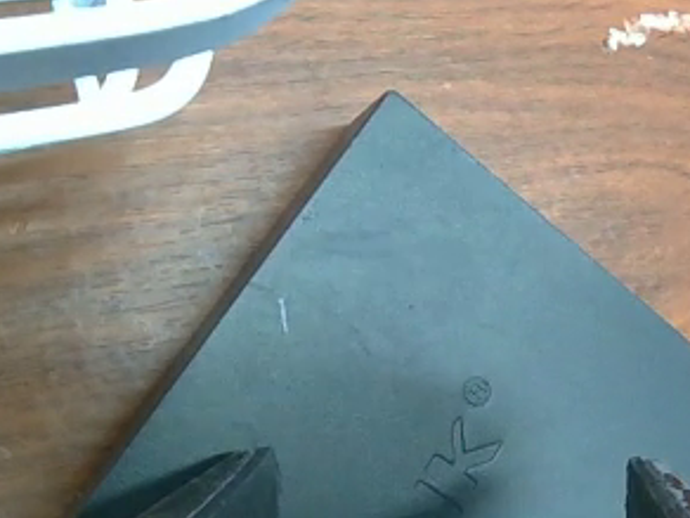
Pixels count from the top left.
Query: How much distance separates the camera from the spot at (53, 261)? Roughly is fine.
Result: 7 inches
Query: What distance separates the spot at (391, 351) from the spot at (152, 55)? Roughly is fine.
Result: 4 inches
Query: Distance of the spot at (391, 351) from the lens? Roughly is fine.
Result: 6 inches
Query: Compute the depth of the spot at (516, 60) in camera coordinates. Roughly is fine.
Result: 8 inches
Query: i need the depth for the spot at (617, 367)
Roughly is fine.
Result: 7 inches
